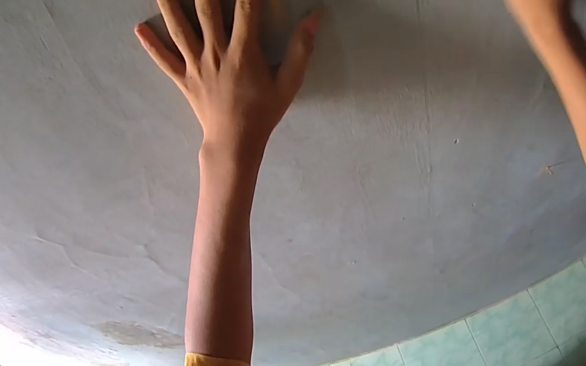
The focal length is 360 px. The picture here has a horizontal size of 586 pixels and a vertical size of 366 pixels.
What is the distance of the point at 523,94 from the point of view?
369 mm

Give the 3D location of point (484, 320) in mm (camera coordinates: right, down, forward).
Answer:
(721, 585, 1215)

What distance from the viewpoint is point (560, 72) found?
236 mm

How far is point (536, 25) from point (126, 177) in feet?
1.480

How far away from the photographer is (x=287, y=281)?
2.154 feet

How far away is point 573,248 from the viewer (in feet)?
3.295

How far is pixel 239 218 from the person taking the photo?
0.316 metres

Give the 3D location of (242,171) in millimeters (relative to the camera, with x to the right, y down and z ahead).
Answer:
(-43, -9, 301)

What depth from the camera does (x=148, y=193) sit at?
1.352 ft

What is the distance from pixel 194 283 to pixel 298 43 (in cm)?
24.3

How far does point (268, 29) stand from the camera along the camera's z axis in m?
0.269

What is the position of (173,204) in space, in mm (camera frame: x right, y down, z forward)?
(-153, 30, 437)

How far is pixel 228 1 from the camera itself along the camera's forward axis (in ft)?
0.798

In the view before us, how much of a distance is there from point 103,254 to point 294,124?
378mm

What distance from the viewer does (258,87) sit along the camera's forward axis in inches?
10.84
